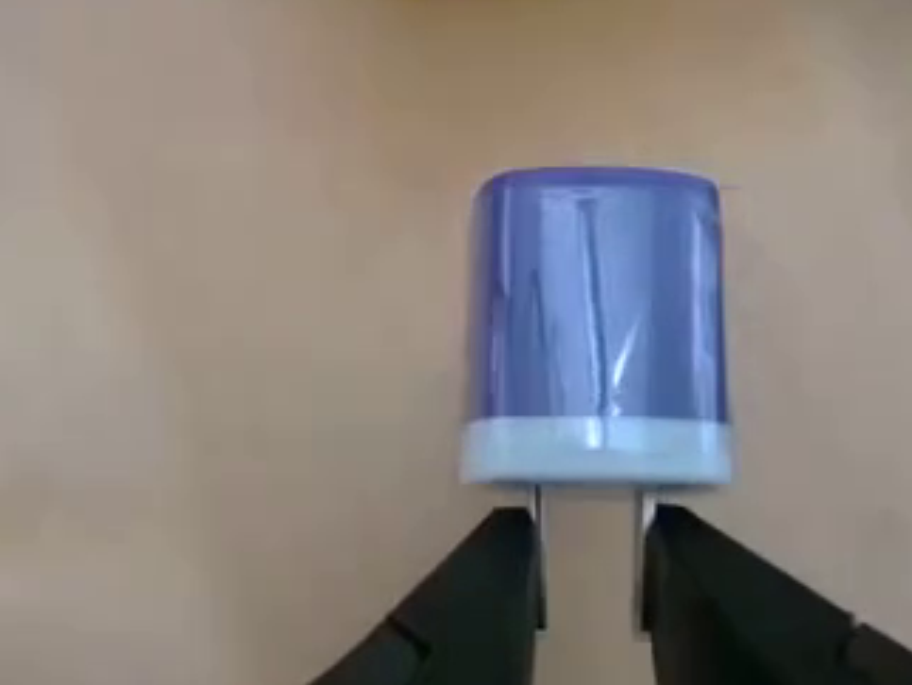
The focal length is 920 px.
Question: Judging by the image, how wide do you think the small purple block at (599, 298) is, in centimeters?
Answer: 2.9 centimeters

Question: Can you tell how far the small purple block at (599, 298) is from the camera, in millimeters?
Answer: 100 millimeters

